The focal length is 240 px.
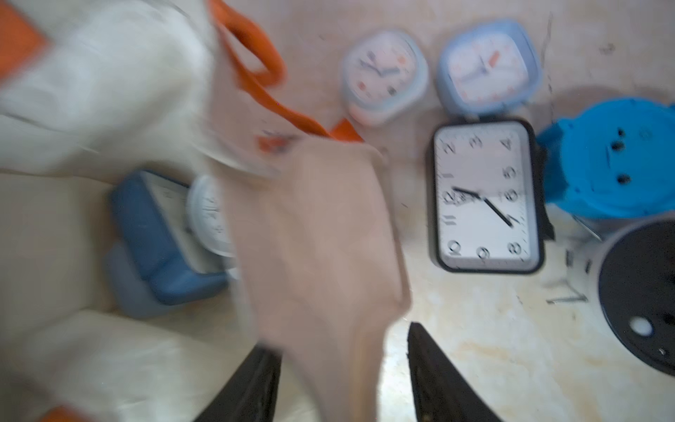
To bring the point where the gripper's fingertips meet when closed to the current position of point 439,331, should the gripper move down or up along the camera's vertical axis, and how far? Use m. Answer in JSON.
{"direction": "down", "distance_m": 0.078}

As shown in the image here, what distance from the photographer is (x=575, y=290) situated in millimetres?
234

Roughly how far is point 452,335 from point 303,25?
16.95 inches

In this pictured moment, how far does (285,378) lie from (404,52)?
0.333 metres

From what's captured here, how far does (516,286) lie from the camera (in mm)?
254

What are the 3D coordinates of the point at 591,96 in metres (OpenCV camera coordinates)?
(0.282, -0.115, 0.264)

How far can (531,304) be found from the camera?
24.9cm

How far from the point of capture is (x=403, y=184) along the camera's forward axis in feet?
0.958

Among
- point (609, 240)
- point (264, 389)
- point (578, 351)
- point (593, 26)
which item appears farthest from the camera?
point (593, 26)

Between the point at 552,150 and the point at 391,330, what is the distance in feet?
0.799

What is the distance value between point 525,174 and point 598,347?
0.176 meters

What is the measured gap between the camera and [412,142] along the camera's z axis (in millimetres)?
296

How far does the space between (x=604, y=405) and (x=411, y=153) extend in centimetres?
30.2

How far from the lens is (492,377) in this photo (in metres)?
0.248

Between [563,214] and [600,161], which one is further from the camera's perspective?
[563,214]

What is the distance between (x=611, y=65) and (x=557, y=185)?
6.27 inches

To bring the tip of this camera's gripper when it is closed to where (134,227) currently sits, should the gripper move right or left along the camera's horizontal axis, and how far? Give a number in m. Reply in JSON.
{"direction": "left", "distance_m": 0.210}

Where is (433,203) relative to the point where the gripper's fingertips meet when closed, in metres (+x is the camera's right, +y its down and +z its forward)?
(0.099, -0.054, 0.156)

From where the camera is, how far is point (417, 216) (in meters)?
0.284

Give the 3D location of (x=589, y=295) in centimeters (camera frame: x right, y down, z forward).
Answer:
(22.0, 7.2, 20.9)

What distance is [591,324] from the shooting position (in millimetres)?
238

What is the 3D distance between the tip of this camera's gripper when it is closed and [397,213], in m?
0.210

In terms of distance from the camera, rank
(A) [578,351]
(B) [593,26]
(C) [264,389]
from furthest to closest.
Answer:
(B) [593,26] → (A) [578,351] → (C) [264,389]

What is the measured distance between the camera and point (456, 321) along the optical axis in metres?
0.261

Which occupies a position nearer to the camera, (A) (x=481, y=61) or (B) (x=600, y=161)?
(B) (x=600, y=161)

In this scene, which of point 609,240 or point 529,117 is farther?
point 529,117

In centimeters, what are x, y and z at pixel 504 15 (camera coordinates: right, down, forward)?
(20.5, -22.3, 29.3)
